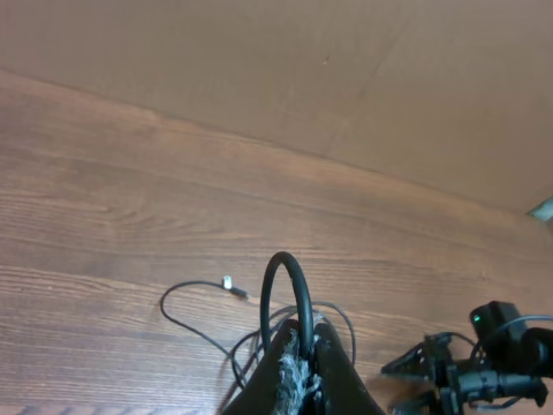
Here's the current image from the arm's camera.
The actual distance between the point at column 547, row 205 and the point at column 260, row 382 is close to 1.247 metres.
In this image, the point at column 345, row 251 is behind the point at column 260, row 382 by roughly 0.659 metres.
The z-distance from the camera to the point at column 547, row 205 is 1.020 metres.
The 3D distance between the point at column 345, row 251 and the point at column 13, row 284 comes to 0.516 metres.
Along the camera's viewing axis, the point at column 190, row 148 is 0.750 metres out.
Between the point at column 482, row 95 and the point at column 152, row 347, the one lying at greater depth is the point at column 482, row 95.
